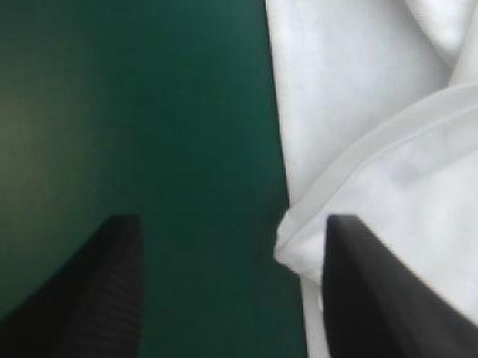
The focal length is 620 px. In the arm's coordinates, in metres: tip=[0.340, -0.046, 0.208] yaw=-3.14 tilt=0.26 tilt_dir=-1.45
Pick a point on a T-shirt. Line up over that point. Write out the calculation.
T-shirt: at (461, 77)
Spot straight below the gripper: (244, 142)
Gap right in the picture ≈ 0.080 m
Gap up in the picture ≈ 0.025 m
Picture right, in the arm's axes = (cos(yaw), sin(yaw)) = (cos(-3.14), sin(-3.14)) = (-1.000, -0.002)
Picture up, in the arm's axes = (-sin(yaw), cos(yaw)) = (0.002, -1.000)
Move = gap right × picture right + gap up × picture up = 0.080 × (-1.000, -0.002) + 0.025 × (0.002, -1.000) = (-0.080, -0.025) m
Target = tip + move = (0.340, -0.046) + (-0.080, -0.025) = (0.260, -0.071) m
Length of the move = √((-0.080)² + (-0.025)²) = 0.084 m
Lined up to begin with (within 0.02 m)? 0.084 ≥ 0.02, so no
